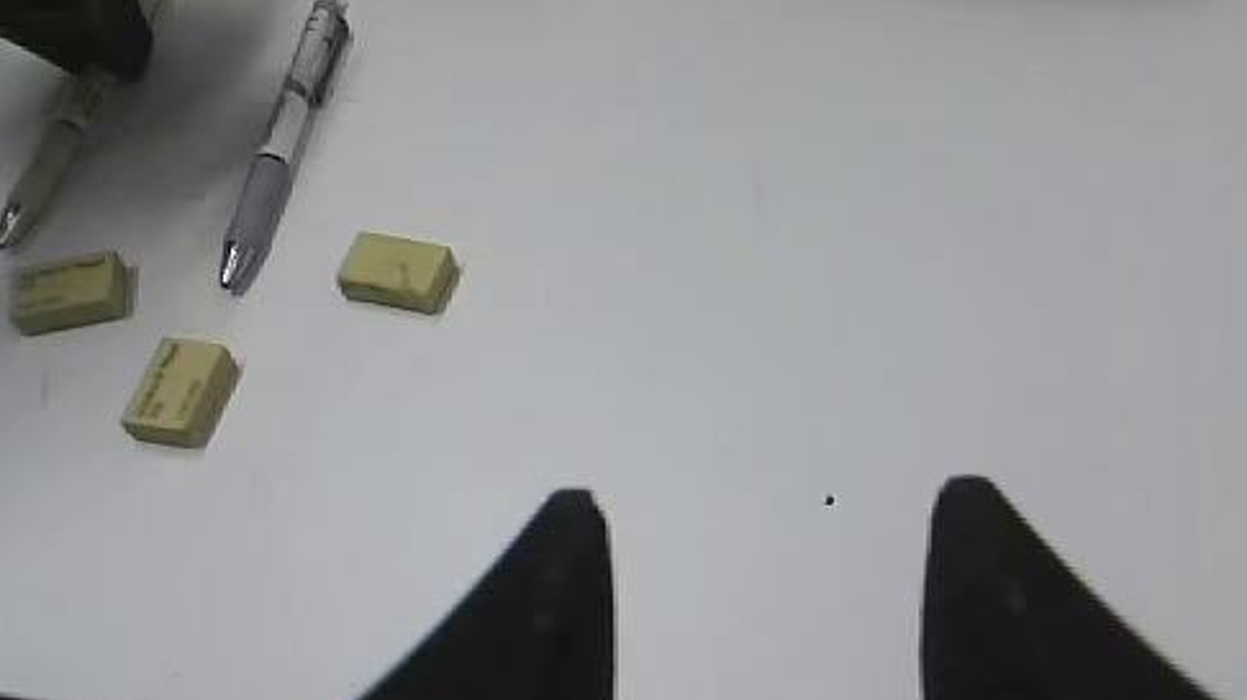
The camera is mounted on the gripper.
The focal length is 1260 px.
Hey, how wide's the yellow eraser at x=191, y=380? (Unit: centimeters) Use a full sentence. Side to side, the width of the yellow eraser at x=191, y=380 is about 2.4 cm.
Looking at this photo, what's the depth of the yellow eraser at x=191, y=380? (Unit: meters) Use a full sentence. The yellow eraser at x=191, y=380 appears at a camera distance of 0.380 m.
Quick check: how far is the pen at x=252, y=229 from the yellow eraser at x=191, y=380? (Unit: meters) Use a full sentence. The distance from the pen at x=252, y=229 to the yellow eraser at x=191, y=380 is 0.063 m.
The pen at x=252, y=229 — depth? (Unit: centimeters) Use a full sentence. The estimated depth of the pen at x=252, y=229 from the camera is 42.1 cm.
